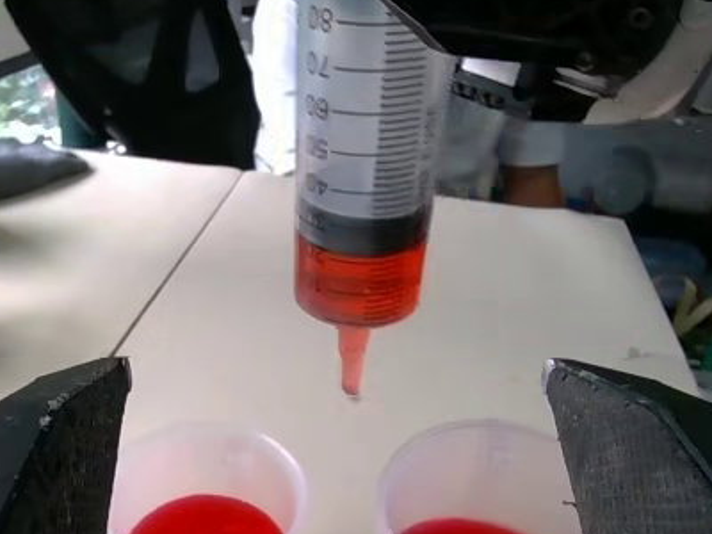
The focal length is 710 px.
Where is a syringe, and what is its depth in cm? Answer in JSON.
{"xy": [371, 84], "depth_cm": 16.5}
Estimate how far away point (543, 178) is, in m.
1.043
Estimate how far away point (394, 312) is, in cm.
20.9
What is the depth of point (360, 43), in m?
0.159
